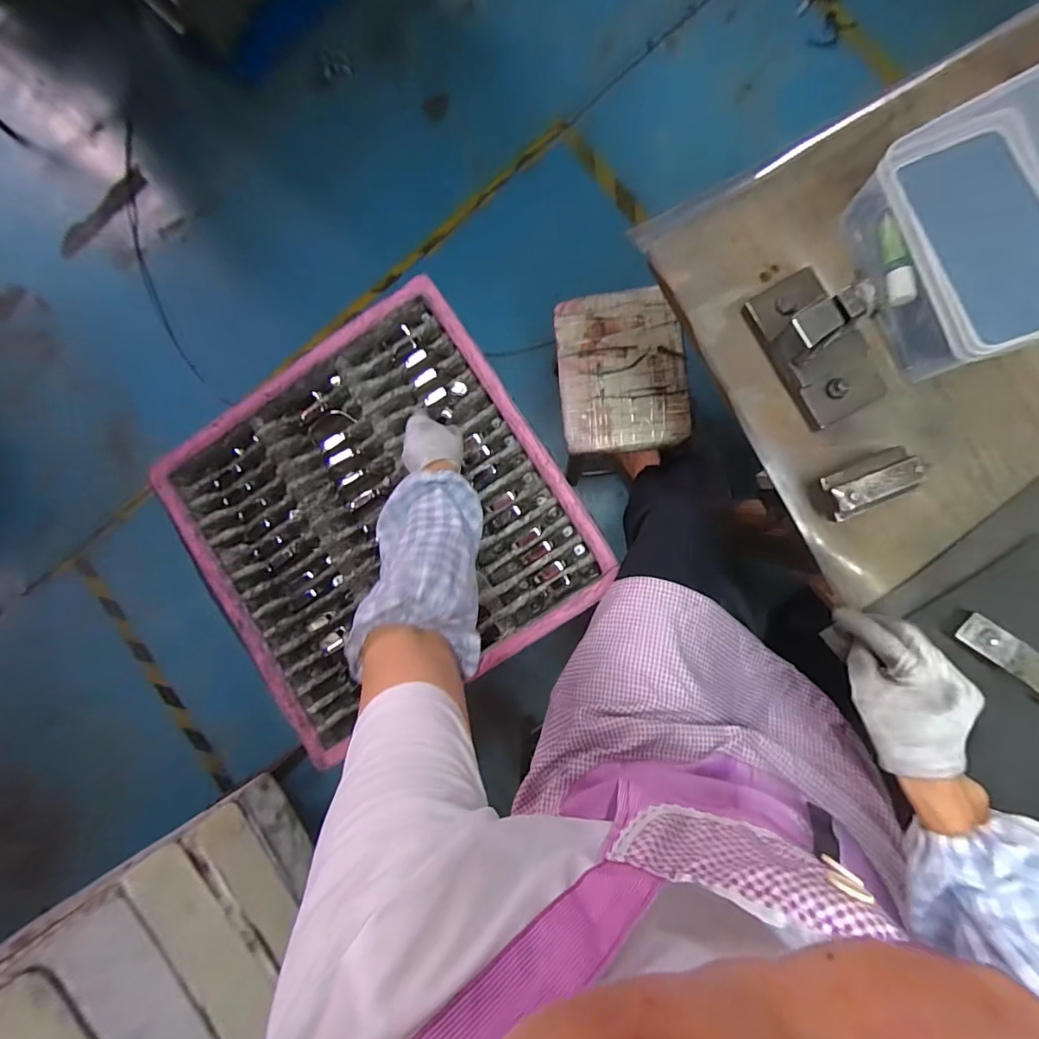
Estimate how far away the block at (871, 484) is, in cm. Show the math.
Edges: (828, 501), (920, 459)
Physical size ≈ 8.5 cm
Size in pixels = √((920 - 828)² + (501 - 459)²) = 101 px
Focal length ≈ 490 px
Distance = focal length × physical size / size in pixels = 490 × 8.5 / 101 = 41.2 cm
